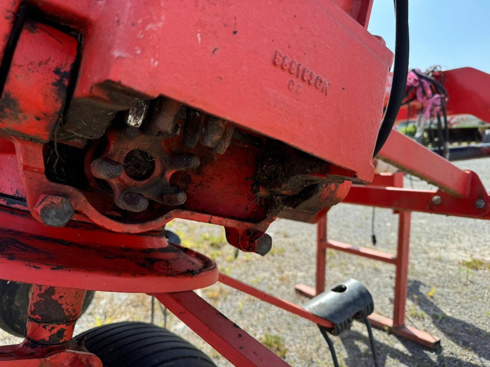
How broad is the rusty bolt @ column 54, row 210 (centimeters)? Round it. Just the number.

2

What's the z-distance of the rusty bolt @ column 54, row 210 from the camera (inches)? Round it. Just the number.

15

